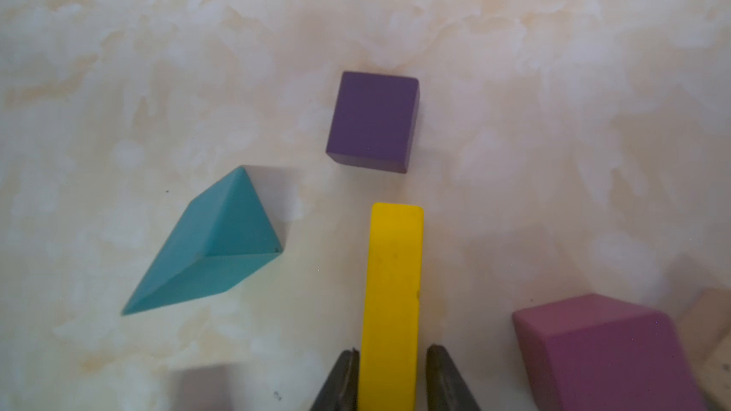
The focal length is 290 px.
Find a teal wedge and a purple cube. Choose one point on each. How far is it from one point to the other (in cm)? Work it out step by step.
Teal wedge: pixel (215, 244), depth ≈ 8.7 cm
Purple cube: pixel (373, 123), depth ≈ 10.3 cm
Gap across the image ≈ 6.0 cm
Depth gap = 10.3 − 8.7 = 1.6 cm
Total distance = √(gap across the image² + depth gap²) = √(6.0² + 1.6²) = 6.2 cm
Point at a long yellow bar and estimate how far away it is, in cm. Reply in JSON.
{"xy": [392, 301], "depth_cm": 8.5}
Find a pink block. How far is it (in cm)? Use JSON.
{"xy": [614, 369], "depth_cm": 6.8}
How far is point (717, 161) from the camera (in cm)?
9.8
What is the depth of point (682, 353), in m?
0.066
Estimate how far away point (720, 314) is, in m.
0.080
